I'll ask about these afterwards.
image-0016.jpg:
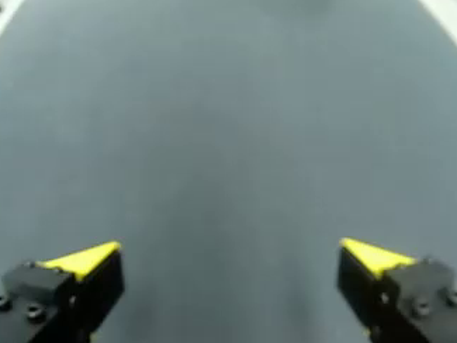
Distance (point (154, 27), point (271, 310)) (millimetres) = 296
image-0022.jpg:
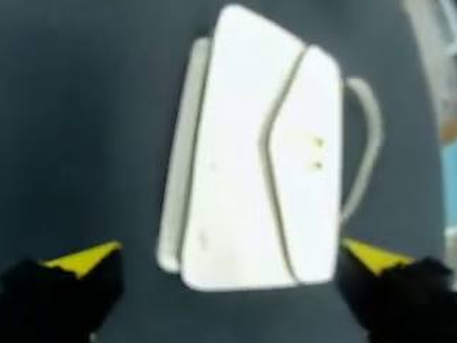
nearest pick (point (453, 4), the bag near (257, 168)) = bag near (257, 168)
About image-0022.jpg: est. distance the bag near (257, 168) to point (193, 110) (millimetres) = 78
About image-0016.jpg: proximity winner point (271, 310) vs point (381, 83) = point (271, 310)
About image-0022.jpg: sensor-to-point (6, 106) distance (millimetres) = 183
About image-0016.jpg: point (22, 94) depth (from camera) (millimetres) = 248
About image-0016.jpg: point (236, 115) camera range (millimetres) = 249
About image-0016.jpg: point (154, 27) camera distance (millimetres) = 297
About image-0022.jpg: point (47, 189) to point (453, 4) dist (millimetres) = 3903
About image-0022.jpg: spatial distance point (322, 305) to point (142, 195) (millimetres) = 208
